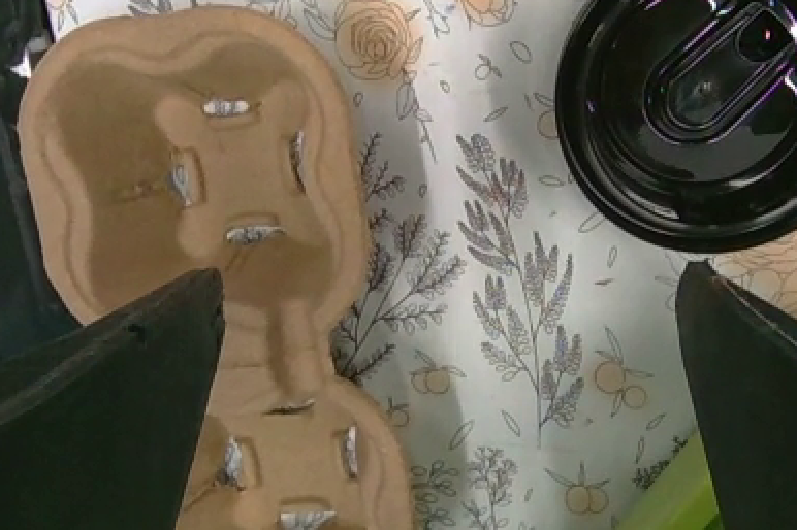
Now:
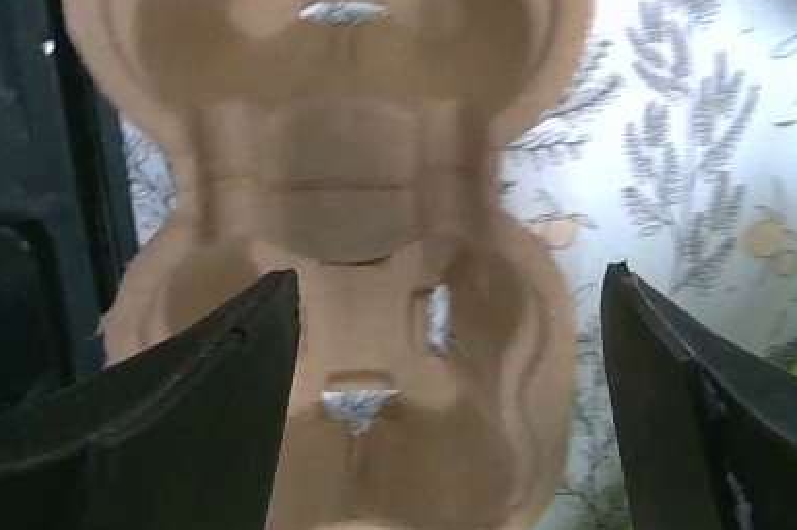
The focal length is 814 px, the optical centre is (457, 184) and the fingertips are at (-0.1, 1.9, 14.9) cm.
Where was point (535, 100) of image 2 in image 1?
[338, 296]
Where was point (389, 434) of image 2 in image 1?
out of view
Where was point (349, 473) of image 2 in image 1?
out of view
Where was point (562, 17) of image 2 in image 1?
[346, 239]
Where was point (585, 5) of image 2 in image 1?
[359, 230]
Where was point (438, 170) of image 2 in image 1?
[298, 347]
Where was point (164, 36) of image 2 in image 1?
[111, 271]
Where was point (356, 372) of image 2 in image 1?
[301, 497]
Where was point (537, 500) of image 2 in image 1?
out of view
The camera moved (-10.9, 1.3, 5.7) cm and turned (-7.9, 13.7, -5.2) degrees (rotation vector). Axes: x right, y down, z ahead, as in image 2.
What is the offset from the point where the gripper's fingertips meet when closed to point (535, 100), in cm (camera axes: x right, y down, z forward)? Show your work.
Match in image 1: (338, 296)
Lens distortion: small
Without the rotation = (338, 296) rotated by (7.9, -13.7, 5.2) degrees = (125, 165)
Shift in x = 125 - 535 = -410 px
Pixels from centre = 125 - 457 = -332 px
Depth = (focal length × move right - pixels from centre × move ahead) / shift = (814 × (-10.9) - (-332) × 5.7) / (-410) = (-8872.6 - (-1892.4)) / (-410) = -6980.2 / (-410) = 17.0 cm
Right of the camera = (x - centre x) × depth / focal length = (535 - 457) × 17.0 / 814 = 1.6 cm
Down from the camera = (y - centre y) × depth / focal length = (100 - 184) × 17.0 / 814 = -1.8 cm
Offset = (right, down, depth) - fingertips = (1.6, -1.8, 17.0) - (-0.1, 1.9, 14.9) = (1.7, -3.7, 2.1) cm
Between the fingers? no
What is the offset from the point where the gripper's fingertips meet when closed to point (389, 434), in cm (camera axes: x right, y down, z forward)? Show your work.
Match in image 1: out of view, so can't triangulate
Depth by eye ≈ 23.0 cm
Right of the camera = (x - centre x) × depth / focal length = (389 - 457) × 23.0 / 814 = -1.9 cm
Down from the camera = (y - centre y) × depth / focal length = (434 - 184) × 23.0 / 814 = 7.1 cm
Offset = (right, down, depth) - fingertips = (-1.9, 7.1, 23.0) - (-0.1, 1.9, 14.9) = (-1.8, 5.2, 8.1) cm
Between the fingers? no
